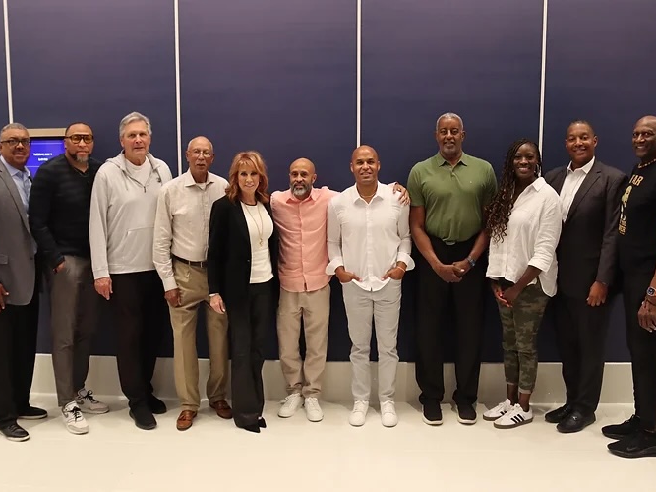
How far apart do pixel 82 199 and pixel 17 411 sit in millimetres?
1488

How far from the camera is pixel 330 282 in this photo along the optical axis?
14.0ft

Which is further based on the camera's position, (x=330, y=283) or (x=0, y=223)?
(x=330, y=283)

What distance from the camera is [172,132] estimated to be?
4.25 metres

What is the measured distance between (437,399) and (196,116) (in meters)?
2.56

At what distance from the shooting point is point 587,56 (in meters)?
4.10

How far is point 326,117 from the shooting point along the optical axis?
4187mm

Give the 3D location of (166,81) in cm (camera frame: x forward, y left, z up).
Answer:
(421, 113, 116)

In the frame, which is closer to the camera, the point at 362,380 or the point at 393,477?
the point at 393,477

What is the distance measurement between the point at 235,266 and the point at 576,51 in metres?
2.71

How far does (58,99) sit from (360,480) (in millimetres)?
3288

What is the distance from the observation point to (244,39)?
416 centimetres

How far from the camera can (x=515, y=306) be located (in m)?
3.81

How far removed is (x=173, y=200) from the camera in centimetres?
373

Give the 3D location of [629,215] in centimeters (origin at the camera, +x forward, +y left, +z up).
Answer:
(340, -170, 17)

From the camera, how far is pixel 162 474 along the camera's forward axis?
10.8ft

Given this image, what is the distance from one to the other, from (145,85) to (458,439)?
317 cm

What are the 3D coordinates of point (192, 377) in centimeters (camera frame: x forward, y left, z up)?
(396, 89, -86)

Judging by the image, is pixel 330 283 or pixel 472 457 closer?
pixel 472 457

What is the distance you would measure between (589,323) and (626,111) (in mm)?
1514

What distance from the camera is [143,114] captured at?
4.26 metres
